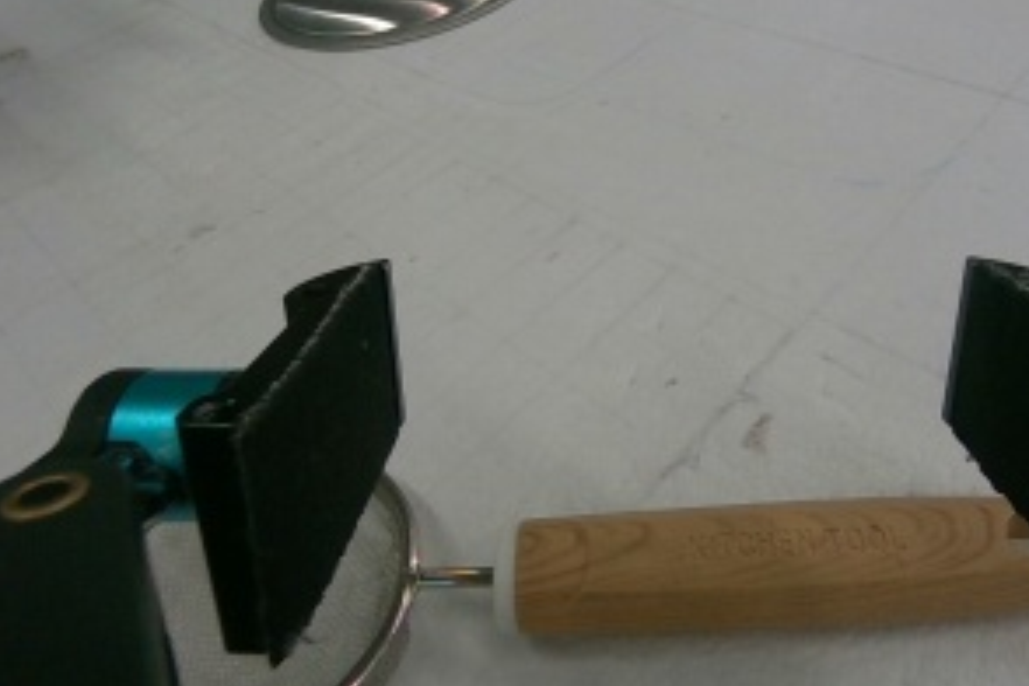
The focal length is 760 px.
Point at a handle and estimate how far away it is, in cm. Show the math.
Position in the image: (764, 568)
Opposite edges: (793, 501), (799, 630)
Span in pixels = sqrt((799 - 793)**2 + (630 - 501)**2) = 129 px
Physical span ~ 2.2 cm
Distance from the camera = focal length * physical span / span in pixels = 760 * 2.2 / 129 = 13.0 cm
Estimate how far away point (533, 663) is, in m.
0.144
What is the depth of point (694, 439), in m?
0.176
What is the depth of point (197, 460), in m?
0.064
